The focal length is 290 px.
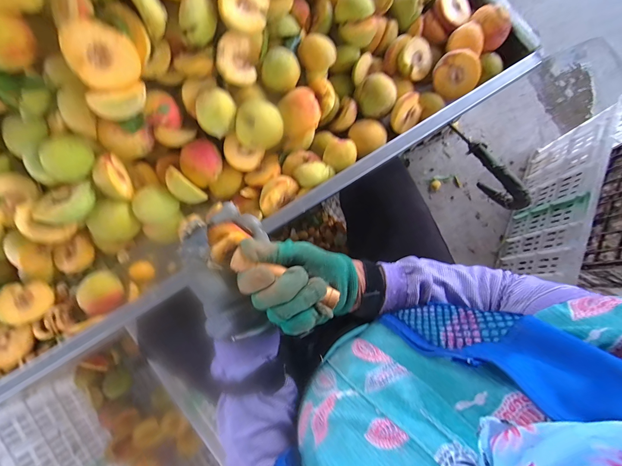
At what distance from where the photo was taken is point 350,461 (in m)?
0.216

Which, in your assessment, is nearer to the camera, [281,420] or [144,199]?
[281,420]

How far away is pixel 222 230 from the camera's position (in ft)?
1.052

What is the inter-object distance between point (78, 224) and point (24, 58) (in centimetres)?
20.5

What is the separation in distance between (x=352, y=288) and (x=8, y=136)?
0.471m

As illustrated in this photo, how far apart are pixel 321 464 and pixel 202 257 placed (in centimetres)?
21.2

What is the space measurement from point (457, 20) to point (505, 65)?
0.366 feet

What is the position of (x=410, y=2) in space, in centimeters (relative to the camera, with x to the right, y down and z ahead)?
(16.0, -37.1, 47.0)

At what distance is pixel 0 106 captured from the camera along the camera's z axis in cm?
35.6

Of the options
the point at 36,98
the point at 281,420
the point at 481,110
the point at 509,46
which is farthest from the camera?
the point at 481,110

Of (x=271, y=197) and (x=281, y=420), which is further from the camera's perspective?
(x=271, y=197)

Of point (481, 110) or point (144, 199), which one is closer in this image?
point (144, 199)

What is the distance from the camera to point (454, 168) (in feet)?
3.109

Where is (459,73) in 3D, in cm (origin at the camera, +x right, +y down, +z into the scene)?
(24.3, -26.2, 47.9)

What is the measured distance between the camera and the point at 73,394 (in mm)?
767

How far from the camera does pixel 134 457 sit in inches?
28.88

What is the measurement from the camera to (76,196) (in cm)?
38.2

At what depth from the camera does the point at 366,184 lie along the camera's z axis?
0.560m

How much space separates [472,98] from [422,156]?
50.0cm

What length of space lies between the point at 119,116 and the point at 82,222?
0.553ft

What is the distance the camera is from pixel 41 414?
2.207ft

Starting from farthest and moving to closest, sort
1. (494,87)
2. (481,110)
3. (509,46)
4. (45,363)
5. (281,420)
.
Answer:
(481,110) → (509,46) → (494,87) → (45,363) → (281,420)

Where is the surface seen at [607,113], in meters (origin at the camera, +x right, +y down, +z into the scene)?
(0.760, -0.308, 0.751)
